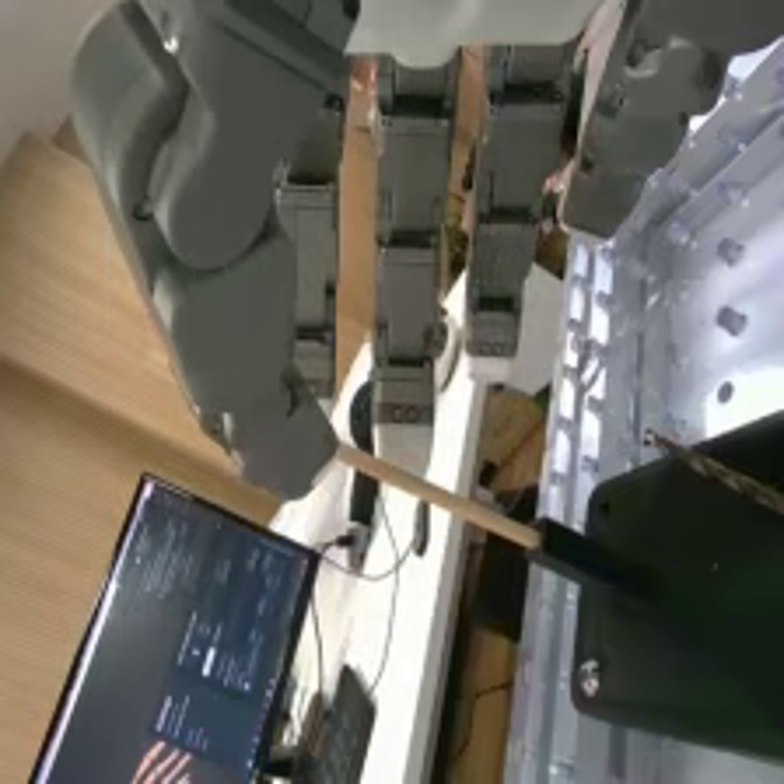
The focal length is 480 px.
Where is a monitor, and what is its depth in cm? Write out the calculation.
Position in the image: (180, 666)
Edges: (90, 628), (280, 699)
Size in pixels = sqrt((280 - 90)^2 + (699 - 628)^2) = 203 px
Real size: about 31.8 cm
Depth = focal length * real size / size in pixels = 480 * 31.8 / 203 = 75.2 cm
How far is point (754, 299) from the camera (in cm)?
17.5
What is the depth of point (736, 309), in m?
0.18
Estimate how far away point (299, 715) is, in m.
0.97
